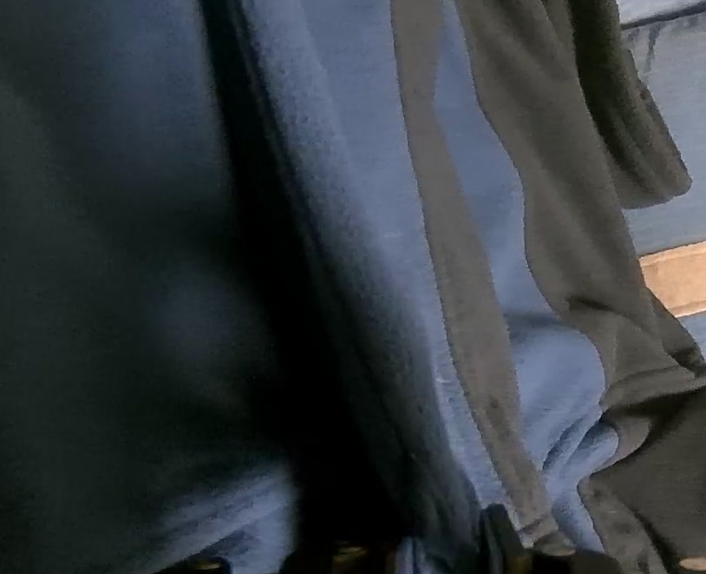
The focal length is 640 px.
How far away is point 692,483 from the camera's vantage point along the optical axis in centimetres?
31.5

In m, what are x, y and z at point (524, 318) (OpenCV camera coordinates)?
(0.084, 0.015, 0.310)

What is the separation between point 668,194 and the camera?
37.6 centimetres

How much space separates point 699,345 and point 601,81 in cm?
19.0

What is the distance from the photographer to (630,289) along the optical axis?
14.04 inches

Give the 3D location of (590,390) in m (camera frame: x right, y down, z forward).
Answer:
(0.123, 0.053, 0.318)

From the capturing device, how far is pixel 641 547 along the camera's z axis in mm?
331

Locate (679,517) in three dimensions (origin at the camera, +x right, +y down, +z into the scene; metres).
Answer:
(0.183, 0.129, 0.317)

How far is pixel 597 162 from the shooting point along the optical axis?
13.82 inches

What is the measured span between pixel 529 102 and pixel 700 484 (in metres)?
0.238

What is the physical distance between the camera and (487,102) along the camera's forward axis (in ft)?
1.126

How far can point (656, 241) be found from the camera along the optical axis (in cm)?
40.6

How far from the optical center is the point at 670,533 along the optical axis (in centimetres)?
32.0

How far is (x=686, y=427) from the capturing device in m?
0.327
